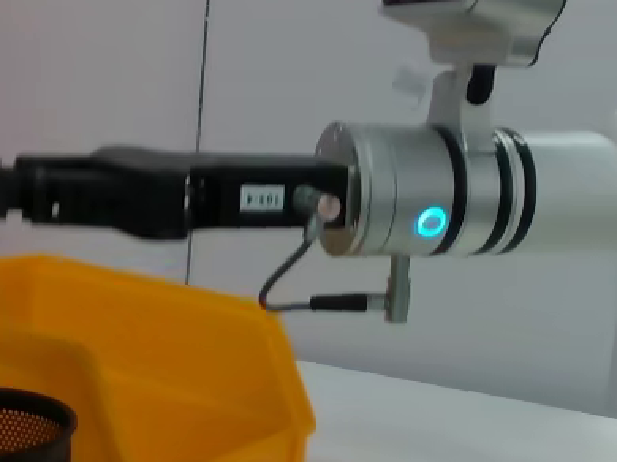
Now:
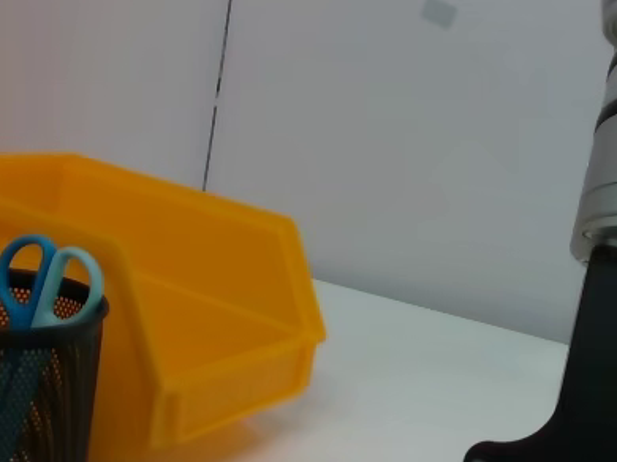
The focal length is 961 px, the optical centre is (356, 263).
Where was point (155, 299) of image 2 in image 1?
[135, 401]
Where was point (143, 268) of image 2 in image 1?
[120, 368]
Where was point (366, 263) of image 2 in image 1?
[358, 341]
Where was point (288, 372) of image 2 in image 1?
out of view
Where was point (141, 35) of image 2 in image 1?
[111, 128]
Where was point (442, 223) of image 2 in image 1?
[433, 294]
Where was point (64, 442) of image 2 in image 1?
out of view
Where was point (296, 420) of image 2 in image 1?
out of view
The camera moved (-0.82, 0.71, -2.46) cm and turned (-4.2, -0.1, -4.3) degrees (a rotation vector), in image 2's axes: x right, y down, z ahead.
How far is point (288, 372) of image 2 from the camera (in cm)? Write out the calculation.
In image 1: out of view, so can't triangulate
Depth by eye: about 51.0 cm
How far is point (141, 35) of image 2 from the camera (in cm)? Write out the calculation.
In image 1: (111, 128)
Lens distortion: small
Without the rotation = (111, 128) rotated by (4.2, 0.1, 4.3) degrees = (123, 37)
Disparity in x = 123 - 141 = -18 px
Pixels from centre = 123 - 356 = -233 px
Depth = (focal length * move right - pixels from centre * move ahead) / disparity = (961 * (-0.82) - (-233) * (-2.46)) / (-18) = (-788.02 - 573.18) / (-18) = -1361.2 / (-18) = 75.6 cm
